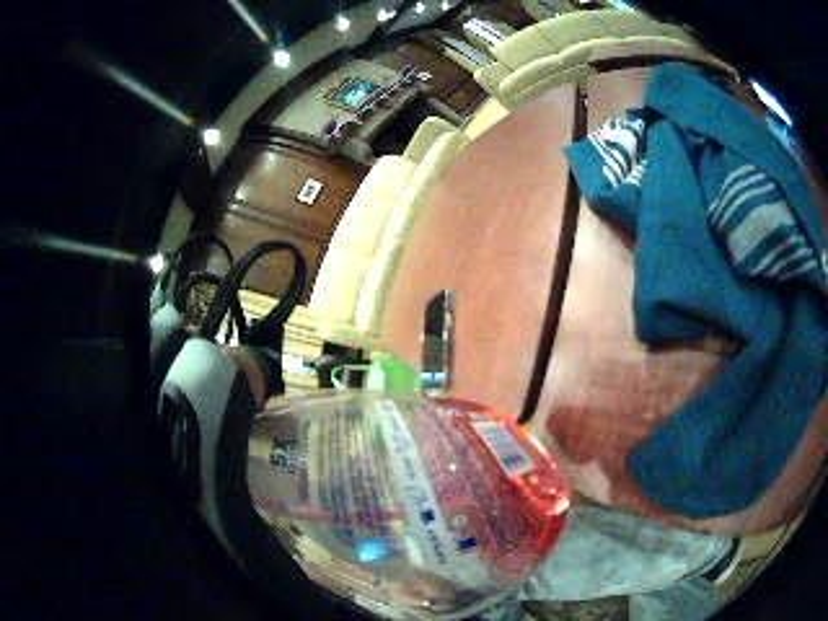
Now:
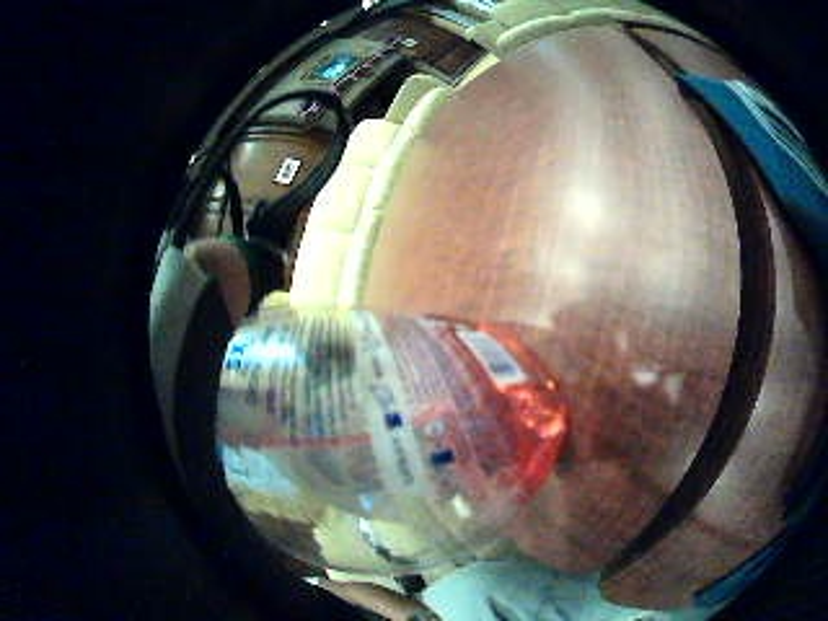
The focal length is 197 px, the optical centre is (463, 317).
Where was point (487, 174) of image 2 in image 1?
[472, 219]
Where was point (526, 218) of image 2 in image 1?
[486, 240]
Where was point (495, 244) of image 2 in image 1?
[473, 254]
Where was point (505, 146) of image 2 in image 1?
[481, 203]
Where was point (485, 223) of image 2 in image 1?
[469, 244]
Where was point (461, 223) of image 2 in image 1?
[458, 245]
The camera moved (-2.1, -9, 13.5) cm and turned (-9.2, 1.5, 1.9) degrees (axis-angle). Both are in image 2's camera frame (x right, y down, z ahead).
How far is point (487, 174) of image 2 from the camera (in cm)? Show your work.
Same point in image 1: (472, 219)
Lens distortion: too large to triangulate
Estimated depth ≈ 15.1 cm
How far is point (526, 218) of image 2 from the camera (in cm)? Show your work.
Same point in image 1: (486, 240)
Lens distortion: too large to triangulate
Estimated depth ≈ 12.2 cm
